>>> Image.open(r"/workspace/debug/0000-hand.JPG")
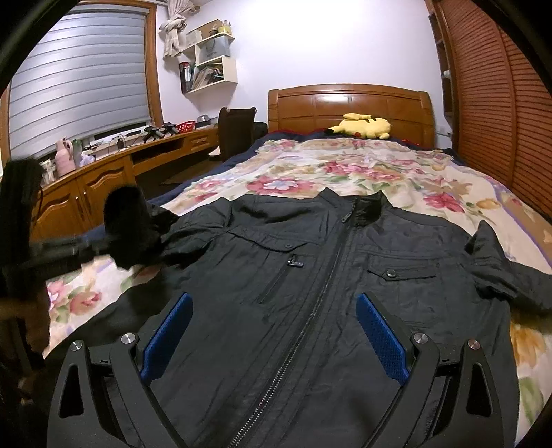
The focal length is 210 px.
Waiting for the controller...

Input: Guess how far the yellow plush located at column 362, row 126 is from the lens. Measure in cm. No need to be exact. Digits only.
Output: 128
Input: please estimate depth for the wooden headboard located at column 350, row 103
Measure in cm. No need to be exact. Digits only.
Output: 139
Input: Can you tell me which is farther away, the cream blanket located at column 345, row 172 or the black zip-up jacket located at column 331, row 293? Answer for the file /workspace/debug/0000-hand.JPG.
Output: cream blanket
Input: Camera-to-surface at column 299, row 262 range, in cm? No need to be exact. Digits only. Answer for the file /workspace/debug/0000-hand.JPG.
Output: 30
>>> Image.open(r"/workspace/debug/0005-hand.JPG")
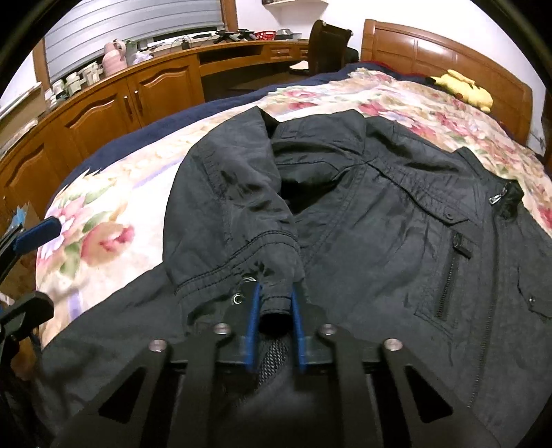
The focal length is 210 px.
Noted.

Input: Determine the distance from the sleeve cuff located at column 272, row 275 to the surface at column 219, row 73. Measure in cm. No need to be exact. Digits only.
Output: 124
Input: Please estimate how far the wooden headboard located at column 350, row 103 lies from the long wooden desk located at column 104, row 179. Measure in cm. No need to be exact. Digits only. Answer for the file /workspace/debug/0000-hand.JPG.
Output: 171
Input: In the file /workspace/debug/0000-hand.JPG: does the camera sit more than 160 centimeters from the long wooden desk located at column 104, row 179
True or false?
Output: False
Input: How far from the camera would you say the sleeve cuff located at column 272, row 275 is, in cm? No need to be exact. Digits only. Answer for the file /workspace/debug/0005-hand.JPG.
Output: 12
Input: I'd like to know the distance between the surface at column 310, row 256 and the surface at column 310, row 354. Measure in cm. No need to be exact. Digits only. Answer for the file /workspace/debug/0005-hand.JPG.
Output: 10
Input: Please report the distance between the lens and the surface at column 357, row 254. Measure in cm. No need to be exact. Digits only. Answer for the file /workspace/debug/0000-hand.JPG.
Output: 32
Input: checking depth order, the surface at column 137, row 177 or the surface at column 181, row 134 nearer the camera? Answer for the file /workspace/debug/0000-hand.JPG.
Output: surface at column 137, row 177
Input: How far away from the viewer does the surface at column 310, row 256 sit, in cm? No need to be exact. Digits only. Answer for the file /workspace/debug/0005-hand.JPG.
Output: 17
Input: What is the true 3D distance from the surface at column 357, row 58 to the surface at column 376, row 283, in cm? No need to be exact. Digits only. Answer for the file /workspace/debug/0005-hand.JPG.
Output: 169
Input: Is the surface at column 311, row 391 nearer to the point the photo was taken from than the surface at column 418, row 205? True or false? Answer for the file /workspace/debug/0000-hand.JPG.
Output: True
